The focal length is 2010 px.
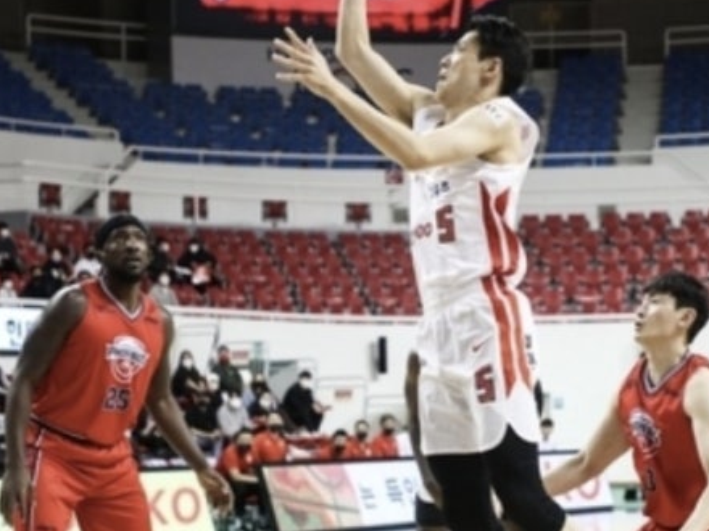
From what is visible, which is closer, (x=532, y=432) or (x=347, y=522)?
(x=532, y=432)

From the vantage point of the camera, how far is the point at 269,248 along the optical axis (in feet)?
111

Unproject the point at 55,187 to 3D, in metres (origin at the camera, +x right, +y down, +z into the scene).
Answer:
(-4.79, -1.25, 32.32)

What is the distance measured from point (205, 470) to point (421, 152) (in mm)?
2260

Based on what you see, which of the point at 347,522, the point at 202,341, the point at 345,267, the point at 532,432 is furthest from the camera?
the point at 345,267

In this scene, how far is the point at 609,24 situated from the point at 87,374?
34785mm

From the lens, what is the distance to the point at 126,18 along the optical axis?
39.4 metres

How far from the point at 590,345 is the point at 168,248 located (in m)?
6.97

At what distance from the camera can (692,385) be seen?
263 inches

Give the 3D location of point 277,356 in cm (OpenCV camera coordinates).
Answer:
(-116, 138, 3040)

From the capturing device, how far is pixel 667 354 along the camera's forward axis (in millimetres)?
6834

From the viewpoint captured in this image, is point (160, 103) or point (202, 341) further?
point (160, 103)

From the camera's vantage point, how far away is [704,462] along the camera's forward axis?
6507mm

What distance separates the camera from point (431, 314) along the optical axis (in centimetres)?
712

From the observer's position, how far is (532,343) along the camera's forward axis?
23.4ft

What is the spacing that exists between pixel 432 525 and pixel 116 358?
2.83m

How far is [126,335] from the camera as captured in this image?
789 cm

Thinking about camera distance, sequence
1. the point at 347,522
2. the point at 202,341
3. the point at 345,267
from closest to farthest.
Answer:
1. the point at 347,522
2. the point at 202,341
3. the point at 345,267

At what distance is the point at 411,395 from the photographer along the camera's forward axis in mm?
9313

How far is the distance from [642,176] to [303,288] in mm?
7432

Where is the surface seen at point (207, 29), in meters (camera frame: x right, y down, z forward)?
(-2.61, -4.18, 35.79)

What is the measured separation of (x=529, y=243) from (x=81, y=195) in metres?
7.99

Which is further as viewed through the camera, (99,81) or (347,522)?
(99,81)
